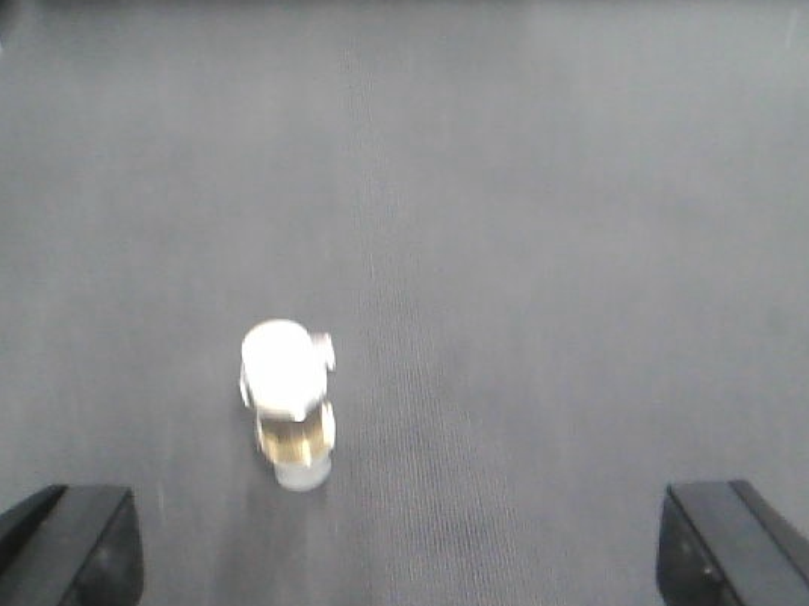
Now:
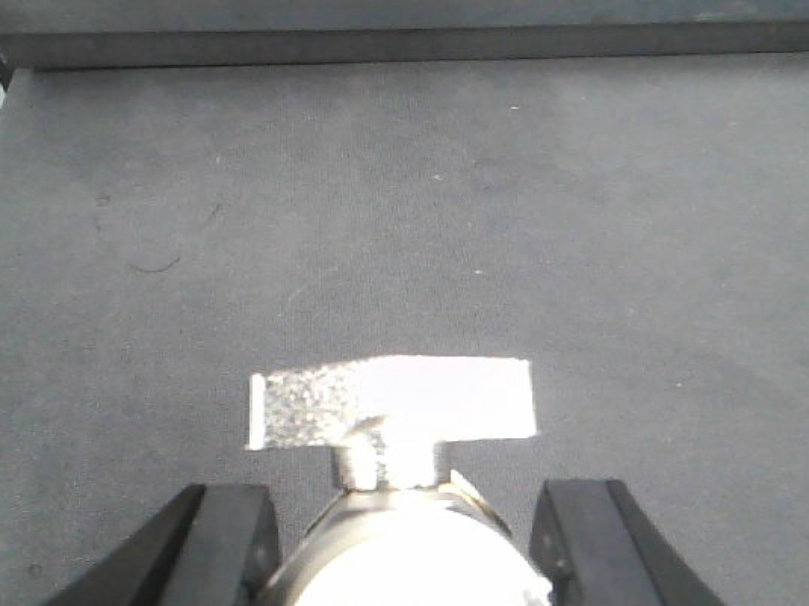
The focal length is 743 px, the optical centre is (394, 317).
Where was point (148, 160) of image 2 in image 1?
[141, 57]
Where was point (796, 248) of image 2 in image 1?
[747, 117]
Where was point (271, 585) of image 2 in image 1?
on the gripper
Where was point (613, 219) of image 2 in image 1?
[574, 98]
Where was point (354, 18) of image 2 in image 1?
out of view
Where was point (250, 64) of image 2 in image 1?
out of view
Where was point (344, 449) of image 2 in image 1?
moved
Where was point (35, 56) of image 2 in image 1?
out of view
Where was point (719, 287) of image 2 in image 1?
[673, 146]
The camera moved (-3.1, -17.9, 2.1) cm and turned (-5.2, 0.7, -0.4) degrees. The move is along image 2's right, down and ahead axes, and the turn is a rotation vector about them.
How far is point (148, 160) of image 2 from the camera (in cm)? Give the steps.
In image 1: (141, 57)
Lens distortion: small
With the camera's turn undone = (141, 57) rotated by (5.2, -0.7, 0.4) degrees = (123, -25)
Shift in y = -25 - 160 = -185 px
Pixels from centre = -25 - 317 = -342 px
Depth = (focal length * move down - pixels from centre * move ahead) / shift = (743 * (-17.9) - (-342) * 2.1) / (-185) = (-13299.7 - (-718.2)) / (-185) = -12581.5 / (-185) = 68.0 cm
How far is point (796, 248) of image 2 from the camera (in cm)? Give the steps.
In image 1: (747, 117)
Lens distortion: small
With the camera's turn undone = (747, 117) rotated by (5.2, -0.7, 0.4) degrees = (748, 47)
Shift in y = 47 - 248 = -201 px
Pixels from centre = 47 - 317 = -270 px
Depth = (focal length * move down - pixels from centre * move ahead) / shift = (743 * (-17.9) - (-270) * 2.1) / (-201) = (-13299.7 - (-567)) / (-201) = -12732.7 / (-201) = 63.3 cm
